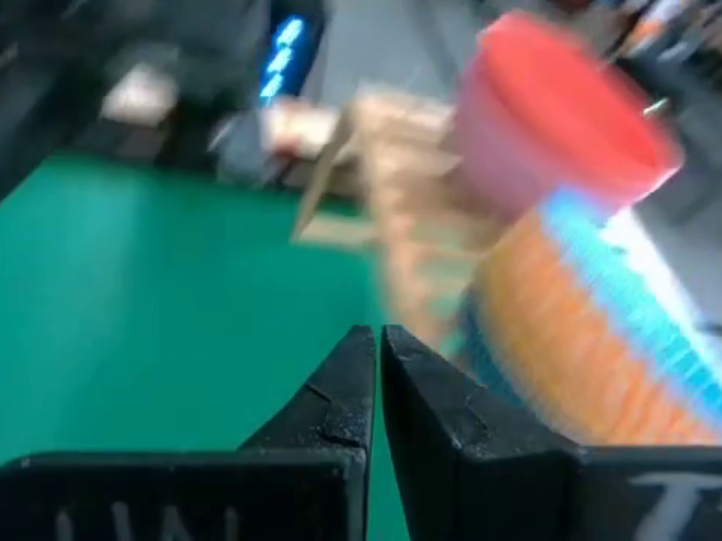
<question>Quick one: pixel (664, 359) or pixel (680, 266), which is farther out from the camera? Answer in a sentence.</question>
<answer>Of pixel (680, 266) and pixel (664, 359), the one farther from the camera is pixel (680, 266).</answer>
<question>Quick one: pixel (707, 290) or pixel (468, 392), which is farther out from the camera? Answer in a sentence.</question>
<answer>Of pixel (468, 392) and pixel (707, 290), the one farther from the camera is pixel (707, 290).</answer>
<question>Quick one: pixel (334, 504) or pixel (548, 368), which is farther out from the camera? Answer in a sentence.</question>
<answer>Of pixel (548, 368) and pixel (334, 504), the one farther from the camera is pixel (548, 368).</answer>
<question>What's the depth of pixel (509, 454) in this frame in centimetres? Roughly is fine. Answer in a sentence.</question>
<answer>Measured from the camera, pixel (509, 454) is 6 cm away.</answer>
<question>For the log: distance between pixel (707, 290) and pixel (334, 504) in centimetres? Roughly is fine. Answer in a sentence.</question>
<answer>Measured in 3D, the distance from pixel (707, 290) to pixel (334, 504) is 297 cm.</answer>
